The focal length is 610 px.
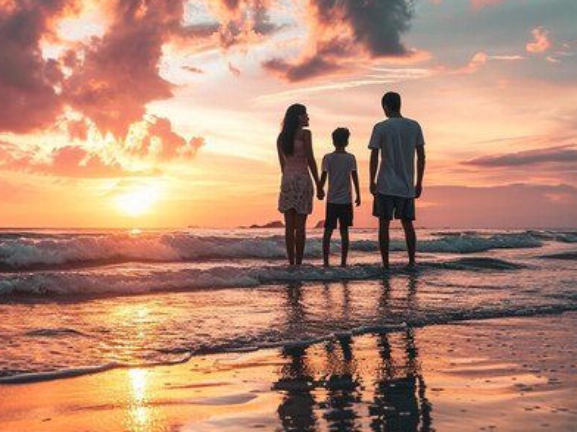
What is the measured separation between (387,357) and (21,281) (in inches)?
179

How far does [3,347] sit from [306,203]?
6366mm

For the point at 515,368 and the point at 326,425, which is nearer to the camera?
the point at 326,425

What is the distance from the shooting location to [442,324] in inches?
187

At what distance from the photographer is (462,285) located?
7.53 meters

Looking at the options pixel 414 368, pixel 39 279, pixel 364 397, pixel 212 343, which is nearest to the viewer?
pixel 364 397

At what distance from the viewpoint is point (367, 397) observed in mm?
2503

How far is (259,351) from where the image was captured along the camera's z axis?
3.58 meters

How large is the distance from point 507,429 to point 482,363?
1183 mm

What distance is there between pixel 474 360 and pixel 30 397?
7.30 ft

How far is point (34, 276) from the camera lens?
658 cm

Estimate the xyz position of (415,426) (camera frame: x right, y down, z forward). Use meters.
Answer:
(0.42, 0.71, 2.09)

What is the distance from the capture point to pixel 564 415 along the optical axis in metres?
2.28

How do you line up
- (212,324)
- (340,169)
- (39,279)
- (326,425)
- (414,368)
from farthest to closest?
1. (340,169)
2. (39,279)
3. (212,324)
4. (414,368)
5. (326,425)

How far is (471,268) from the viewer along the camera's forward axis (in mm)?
10238

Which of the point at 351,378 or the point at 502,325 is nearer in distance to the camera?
the point at 351,378

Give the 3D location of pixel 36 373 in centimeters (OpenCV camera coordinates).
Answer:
(-124, 78, 289)

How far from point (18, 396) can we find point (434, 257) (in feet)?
41.9

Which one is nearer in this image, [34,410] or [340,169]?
[34,410]

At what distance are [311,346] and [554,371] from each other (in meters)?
1.34

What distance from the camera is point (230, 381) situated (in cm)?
280

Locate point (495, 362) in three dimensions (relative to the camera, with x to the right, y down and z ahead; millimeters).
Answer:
(1066, 761, 3277)

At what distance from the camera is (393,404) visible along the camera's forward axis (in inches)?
93.9
